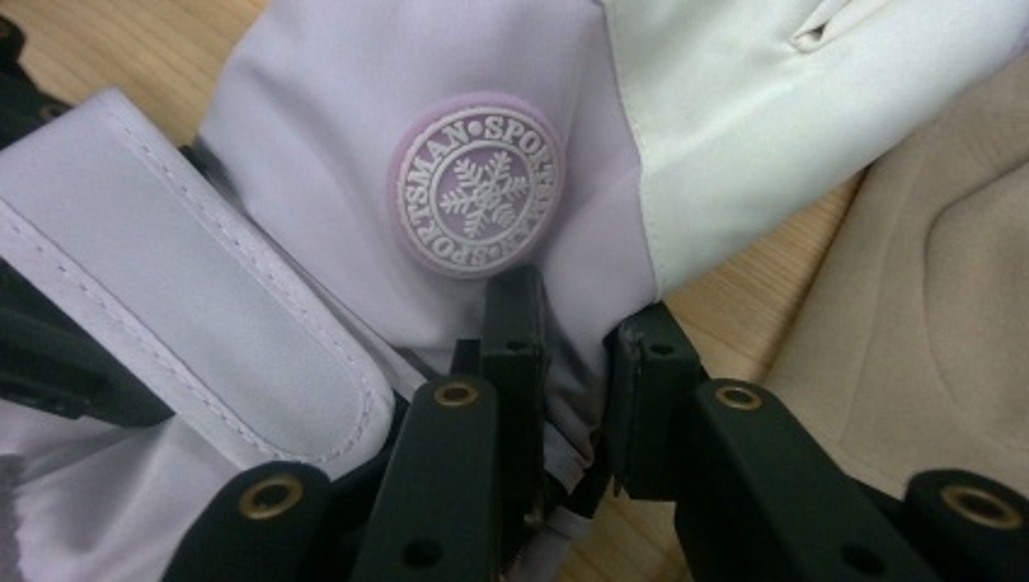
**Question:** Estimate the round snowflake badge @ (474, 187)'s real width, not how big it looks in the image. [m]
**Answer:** 0.03 m

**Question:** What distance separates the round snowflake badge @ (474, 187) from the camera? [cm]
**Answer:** 8 cm

